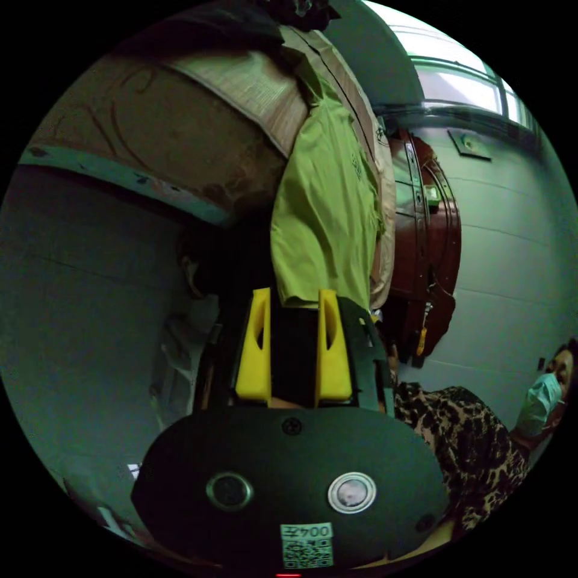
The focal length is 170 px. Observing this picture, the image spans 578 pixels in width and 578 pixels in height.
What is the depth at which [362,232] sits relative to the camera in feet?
2.404

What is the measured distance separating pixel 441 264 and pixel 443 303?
379mm

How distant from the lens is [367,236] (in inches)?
30.33

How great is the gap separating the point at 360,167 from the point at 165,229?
1139mm

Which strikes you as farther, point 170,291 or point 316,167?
point 170,291

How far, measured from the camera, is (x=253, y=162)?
0.936 feet

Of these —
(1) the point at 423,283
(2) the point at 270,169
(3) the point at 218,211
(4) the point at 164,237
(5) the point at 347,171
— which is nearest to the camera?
(2) the point at 270,169

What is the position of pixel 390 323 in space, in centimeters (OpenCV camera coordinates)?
(93.7, 26.9, 142.6)

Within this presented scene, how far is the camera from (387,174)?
4.088 feet

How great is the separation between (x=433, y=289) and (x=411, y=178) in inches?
47.79

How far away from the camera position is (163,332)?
85.6cm

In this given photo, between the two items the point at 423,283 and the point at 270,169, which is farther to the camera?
the point at 423,283

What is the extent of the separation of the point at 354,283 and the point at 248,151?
0.559 m

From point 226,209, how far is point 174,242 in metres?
0.673

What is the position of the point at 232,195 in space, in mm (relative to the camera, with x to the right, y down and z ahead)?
(-144, -245, 365)

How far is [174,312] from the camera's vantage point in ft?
2.956

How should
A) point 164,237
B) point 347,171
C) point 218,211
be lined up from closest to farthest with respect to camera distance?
point 218,211, point 347,171, point 164,237

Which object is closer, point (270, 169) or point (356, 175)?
point (270, 169)

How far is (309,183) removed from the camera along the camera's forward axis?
1.165 ft

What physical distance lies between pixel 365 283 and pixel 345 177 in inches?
18.81

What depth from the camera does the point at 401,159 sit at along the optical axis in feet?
4.430

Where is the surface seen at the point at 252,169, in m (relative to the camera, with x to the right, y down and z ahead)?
(-0.081, -0.266, 0.301)

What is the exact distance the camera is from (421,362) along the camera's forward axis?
1.399 meters
